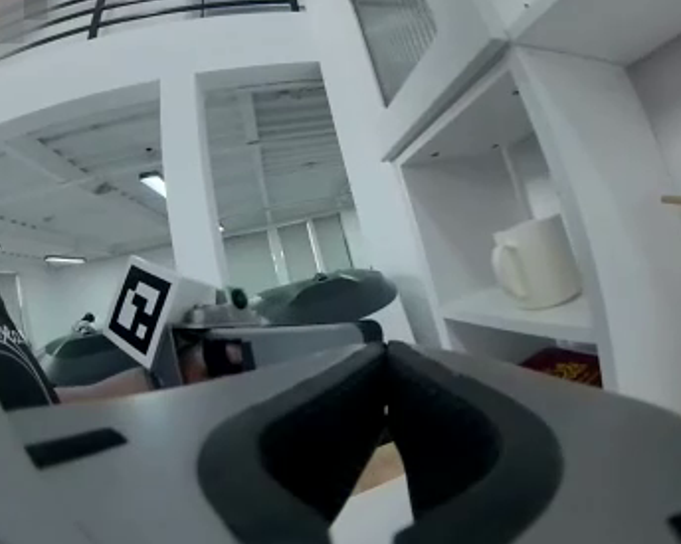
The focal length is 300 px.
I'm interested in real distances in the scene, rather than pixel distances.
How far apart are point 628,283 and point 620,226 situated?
0.050m

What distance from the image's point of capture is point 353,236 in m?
5.047

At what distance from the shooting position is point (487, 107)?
0.260 m

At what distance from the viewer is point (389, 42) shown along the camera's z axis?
0.325m

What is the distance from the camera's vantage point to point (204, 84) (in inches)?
60.44

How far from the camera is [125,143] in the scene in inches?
92.12

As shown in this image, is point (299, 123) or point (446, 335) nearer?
point (446, 335)

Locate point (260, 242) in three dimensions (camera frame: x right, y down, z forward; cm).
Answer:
(-140.1, -48.6, 522.6)

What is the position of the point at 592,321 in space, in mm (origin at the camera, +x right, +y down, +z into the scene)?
(193, 50, 190)

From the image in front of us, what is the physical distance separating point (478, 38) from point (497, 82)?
44 mm

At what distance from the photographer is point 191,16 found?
1.653m

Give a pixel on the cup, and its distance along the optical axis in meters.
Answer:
[537,260], 0.268 meters

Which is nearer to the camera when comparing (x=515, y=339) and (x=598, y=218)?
(x=598, y=218)

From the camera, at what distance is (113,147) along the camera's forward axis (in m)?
2.329

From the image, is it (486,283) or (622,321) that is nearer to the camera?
(622,321)

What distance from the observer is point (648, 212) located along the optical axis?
197 mm

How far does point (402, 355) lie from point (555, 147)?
194 millimetres

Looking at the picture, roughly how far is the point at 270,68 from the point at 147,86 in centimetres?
73.9
